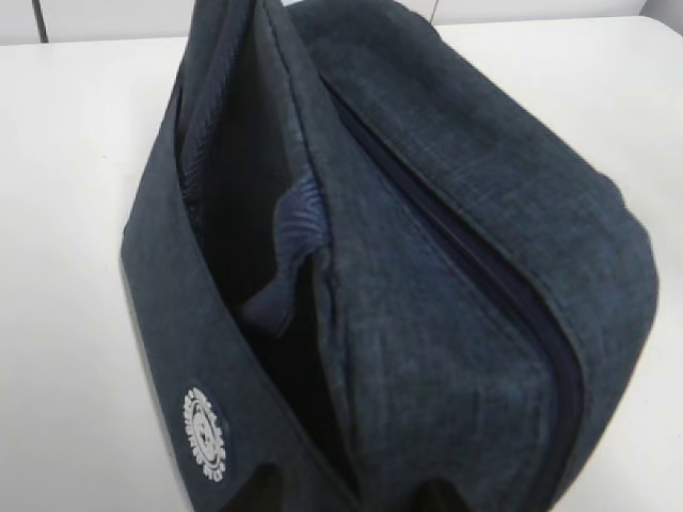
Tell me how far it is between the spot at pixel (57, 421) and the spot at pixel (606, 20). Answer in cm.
Around 77.3 centimetres
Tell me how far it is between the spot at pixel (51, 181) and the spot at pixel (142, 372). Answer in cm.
Around 15.8 centimetres
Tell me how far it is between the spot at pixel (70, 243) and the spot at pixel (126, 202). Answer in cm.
Around 4.5 centimetres
